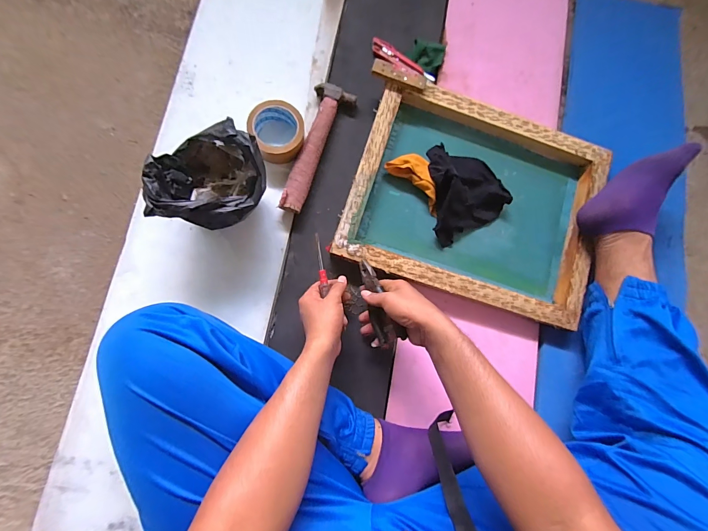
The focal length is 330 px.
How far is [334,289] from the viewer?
0.535m

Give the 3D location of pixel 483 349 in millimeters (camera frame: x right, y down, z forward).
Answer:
(244, 158, 631)

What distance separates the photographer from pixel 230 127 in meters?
0.469

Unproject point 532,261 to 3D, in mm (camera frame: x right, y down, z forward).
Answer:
(349, -7, 652)

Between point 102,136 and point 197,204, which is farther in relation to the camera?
point 102,136

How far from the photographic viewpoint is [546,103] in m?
0.693

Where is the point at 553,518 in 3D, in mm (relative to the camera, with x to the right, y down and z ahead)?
(186, 235, 310)

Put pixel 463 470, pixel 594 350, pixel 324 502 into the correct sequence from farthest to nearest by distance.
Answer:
pixel 594 350
pixel 463 470
pixel 324 502

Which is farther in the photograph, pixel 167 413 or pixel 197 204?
pixel 197 204

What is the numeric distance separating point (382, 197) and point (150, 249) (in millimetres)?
423

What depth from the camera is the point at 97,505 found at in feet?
1.713

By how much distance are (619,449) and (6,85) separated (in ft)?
3.742

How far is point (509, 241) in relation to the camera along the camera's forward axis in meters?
0.653

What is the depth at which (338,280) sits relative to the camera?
22.10 inches

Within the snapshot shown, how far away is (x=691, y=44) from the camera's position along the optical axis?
0.720 meters

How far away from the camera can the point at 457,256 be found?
64.2 cm

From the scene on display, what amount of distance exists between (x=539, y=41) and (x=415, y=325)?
2.179ft

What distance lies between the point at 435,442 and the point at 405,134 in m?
0.549

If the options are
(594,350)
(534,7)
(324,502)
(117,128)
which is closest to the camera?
(324,502)

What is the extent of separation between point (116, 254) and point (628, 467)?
2.773 feet

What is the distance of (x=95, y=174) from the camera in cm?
60.1

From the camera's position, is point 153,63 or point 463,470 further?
point 153,63

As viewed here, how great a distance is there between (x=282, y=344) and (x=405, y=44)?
629mm
